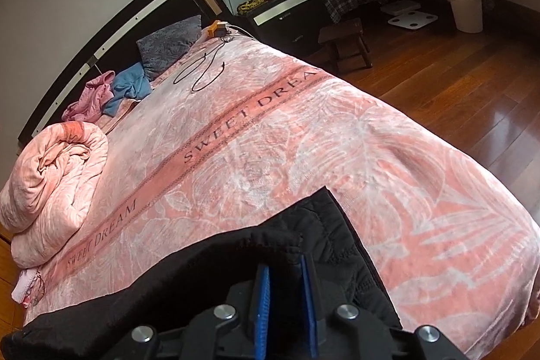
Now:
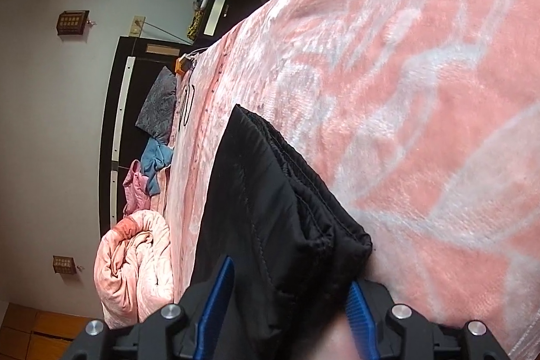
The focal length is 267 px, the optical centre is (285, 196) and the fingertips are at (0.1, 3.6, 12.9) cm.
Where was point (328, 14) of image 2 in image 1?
[421, 186]
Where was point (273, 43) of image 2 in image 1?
[365, 150]
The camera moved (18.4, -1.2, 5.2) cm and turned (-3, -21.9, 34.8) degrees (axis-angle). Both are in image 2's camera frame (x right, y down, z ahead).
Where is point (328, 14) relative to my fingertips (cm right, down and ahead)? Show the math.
Match in image 1: (421, 186)
Lens distortion: too large to triangulate
Depth by eye: about 15.6 cm
Right of the camera: about 3.1 cm
Down from the camera: about -13.0 cm
Offset = (right, down, depth) - fingertips = (3.1, -13.0, 15.6) - (0.1, 3.6, 12.9) = (3.0, -16.6, 2.7) cm
Between the fingers? no
